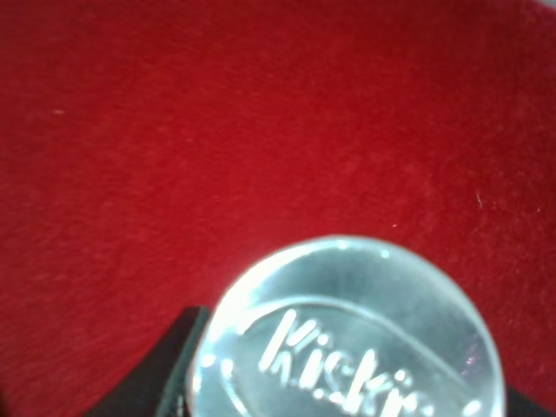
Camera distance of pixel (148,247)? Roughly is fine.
Approx. 18 centimetres.
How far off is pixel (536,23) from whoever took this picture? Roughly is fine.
Approx. 21 centimetres.
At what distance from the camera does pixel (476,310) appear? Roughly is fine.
Approx. 17 centimetres.
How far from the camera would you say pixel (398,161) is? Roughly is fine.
Approx. 19 centimetres.
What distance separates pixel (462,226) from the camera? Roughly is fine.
Approx. 18 centimetres.
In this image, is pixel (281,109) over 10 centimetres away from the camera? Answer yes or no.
Yes.
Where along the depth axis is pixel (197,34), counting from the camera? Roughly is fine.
Approx. 21 centimetres.
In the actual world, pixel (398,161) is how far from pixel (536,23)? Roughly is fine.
Approx. 8 centimetres.
